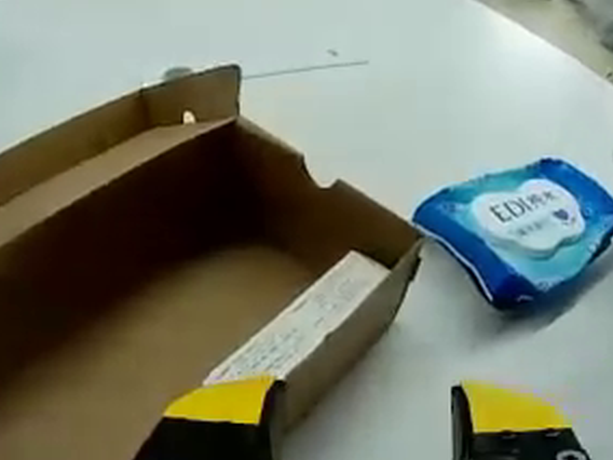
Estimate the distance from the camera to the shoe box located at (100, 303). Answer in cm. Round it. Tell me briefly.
29 centimeters from the camera.
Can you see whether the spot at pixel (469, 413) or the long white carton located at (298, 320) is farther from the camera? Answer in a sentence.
It's the long white carton located at (298, 320).
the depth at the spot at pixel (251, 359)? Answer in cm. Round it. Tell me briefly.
Maybe 21 centimeters.
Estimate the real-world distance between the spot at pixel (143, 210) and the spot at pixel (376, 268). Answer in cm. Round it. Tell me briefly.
Roughly 15 centimeters.
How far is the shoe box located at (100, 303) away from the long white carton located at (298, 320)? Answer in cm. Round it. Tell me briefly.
Roughly 15 centimeters in a straight line.
